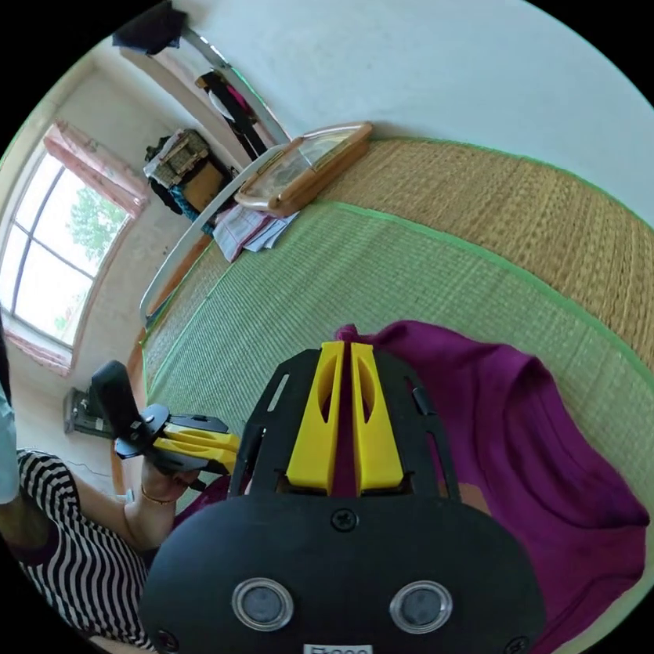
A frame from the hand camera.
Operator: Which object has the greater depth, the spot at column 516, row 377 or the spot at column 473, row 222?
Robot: The spot at column 473, row 222 is the more distant one.
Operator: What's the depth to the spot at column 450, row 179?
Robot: Roughly 392 mm.
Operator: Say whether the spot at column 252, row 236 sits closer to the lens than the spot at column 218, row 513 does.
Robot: no
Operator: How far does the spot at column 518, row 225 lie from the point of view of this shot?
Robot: Its depth is about 274 mm.
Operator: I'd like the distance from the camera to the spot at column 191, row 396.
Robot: 544 mm.
